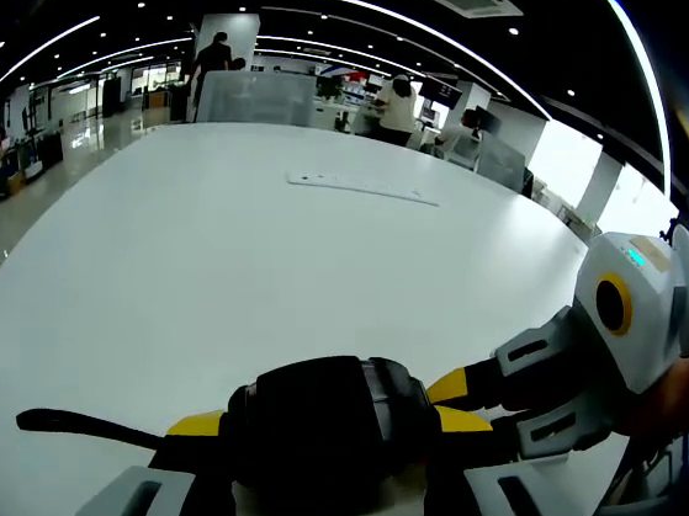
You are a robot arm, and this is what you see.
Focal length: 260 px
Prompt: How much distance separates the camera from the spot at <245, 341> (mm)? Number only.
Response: 168

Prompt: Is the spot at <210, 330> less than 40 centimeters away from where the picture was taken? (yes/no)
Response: Yes.

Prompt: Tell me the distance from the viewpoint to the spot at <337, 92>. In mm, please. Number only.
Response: 3473

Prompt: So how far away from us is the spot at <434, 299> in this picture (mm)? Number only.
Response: 257

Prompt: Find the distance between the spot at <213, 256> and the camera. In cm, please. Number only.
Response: 22.7

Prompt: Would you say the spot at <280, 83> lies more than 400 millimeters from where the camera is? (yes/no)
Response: Yes.

